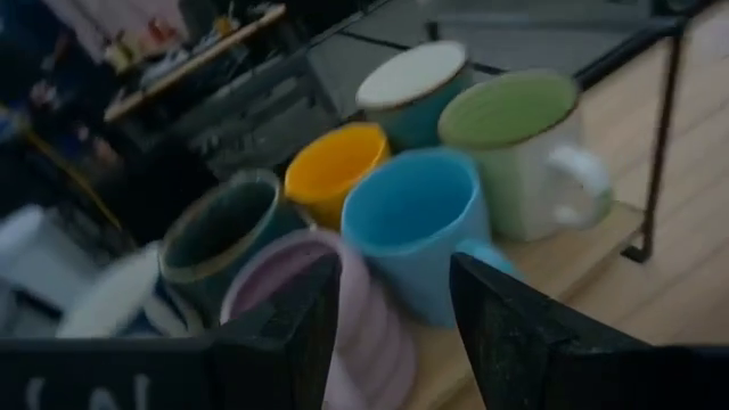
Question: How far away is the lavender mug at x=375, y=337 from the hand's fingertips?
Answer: 10.1 cm

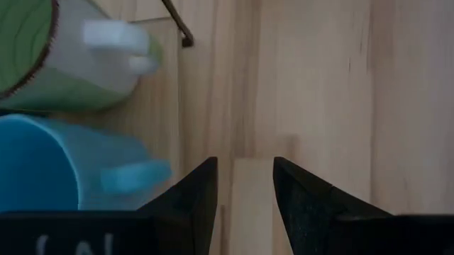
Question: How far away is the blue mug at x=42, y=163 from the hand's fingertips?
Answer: 14.0 cm

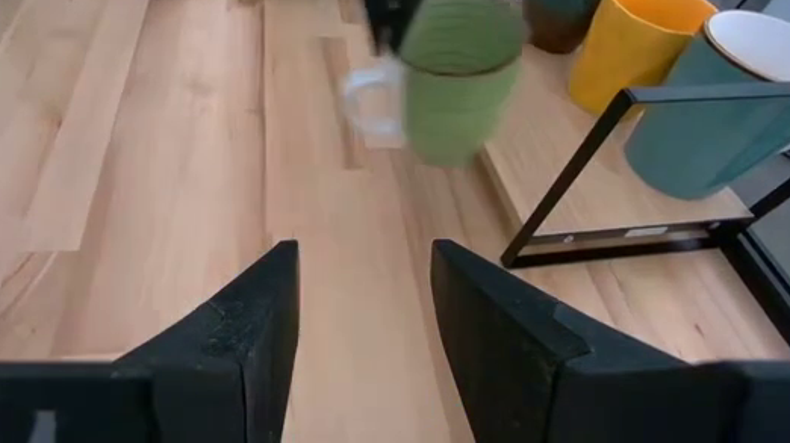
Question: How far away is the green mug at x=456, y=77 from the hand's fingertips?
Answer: 20.8 cm

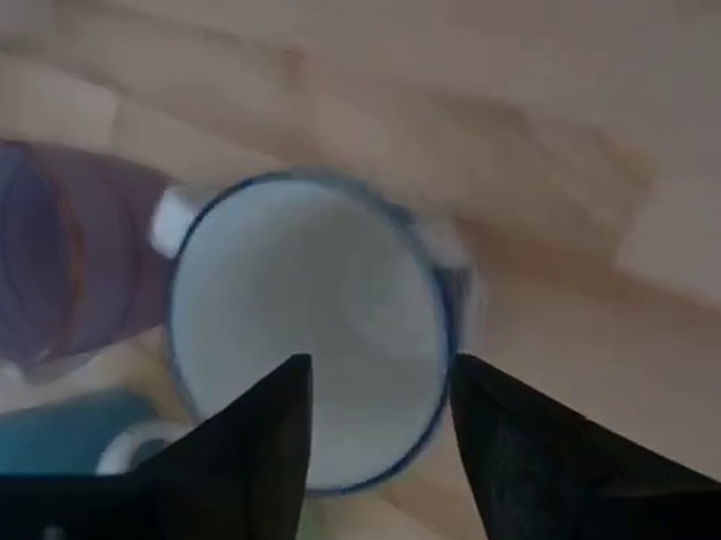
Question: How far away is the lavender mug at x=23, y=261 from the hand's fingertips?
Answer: 17.7 cm

